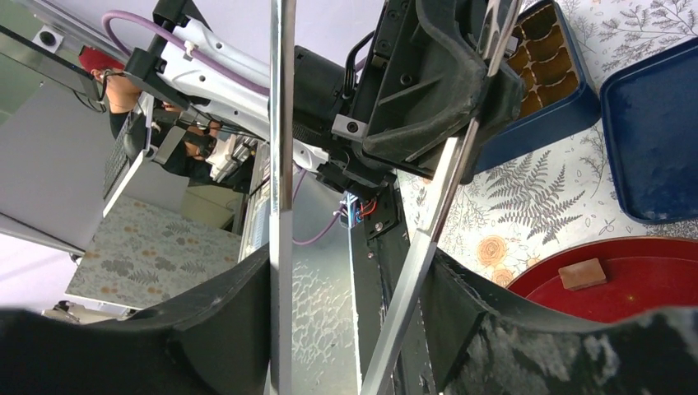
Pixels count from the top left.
If I pad the canvas so the red plate @ (650, 263) ends up centred, which side needs the extra padding, left or right?
(a) right
(b) left
a
For the tray @ (650, 90) to be deleted by the crop, which half of the frame should be trimmed off, right or left?
(a) left
(b) right
b
In photo terms, if a rope tied to the red plate @ (650, 263) is pulled leftwards, does the red plate @ (650, 263) move away from the centre or toward the centre?
(a) away from the centre
(b) toward the centre
b
